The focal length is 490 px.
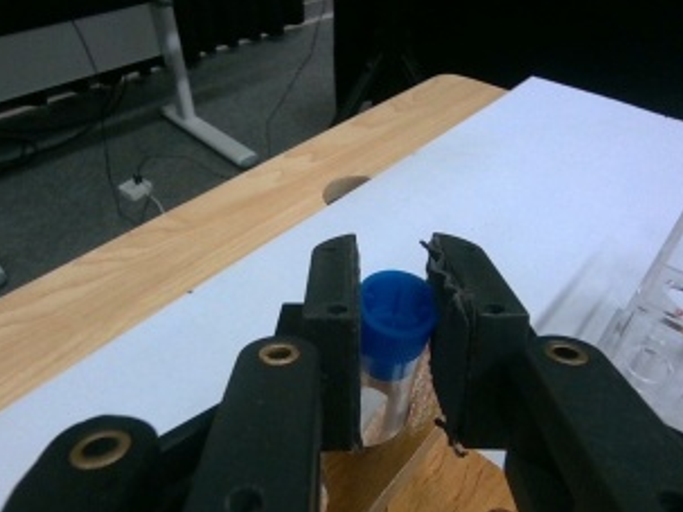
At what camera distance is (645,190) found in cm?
33.8

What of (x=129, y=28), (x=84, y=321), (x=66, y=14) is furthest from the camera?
(x=66, y=14)

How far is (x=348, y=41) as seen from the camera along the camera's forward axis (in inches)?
53.20

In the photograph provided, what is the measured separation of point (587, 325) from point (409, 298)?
196 mm

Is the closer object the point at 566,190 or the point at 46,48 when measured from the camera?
the point at 566,190

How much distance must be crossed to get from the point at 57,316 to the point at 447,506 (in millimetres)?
231

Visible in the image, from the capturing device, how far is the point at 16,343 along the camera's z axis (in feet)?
0.86

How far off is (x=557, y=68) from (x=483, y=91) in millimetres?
666

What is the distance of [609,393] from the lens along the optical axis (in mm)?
60

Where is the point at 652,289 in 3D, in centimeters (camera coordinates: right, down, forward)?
(10.9, 1.2, 16.8)

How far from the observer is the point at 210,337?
0.24 metres

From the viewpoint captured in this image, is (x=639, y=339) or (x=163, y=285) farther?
(x=163, y=285)

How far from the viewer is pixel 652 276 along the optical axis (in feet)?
0.56

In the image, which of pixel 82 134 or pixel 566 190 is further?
pixel 82 134

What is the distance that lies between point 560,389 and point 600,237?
27.5 cm

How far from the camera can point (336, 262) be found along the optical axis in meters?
0.09

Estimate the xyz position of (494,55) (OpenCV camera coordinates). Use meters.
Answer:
(0.363, -0.475, 1.154)

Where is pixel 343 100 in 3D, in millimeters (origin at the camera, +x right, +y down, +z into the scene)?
(7, -461, 1454)

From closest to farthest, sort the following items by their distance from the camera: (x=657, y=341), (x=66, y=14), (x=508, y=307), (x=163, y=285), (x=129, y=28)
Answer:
(x=508, y=307) < (x=657, y=341) < (x=163, y=285) < (x=129, y=28) < (x=66, y=14)

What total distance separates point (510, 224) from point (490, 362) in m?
0.25

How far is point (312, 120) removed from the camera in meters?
1.71

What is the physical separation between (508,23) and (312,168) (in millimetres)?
920

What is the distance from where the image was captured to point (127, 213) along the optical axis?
4.326 feet
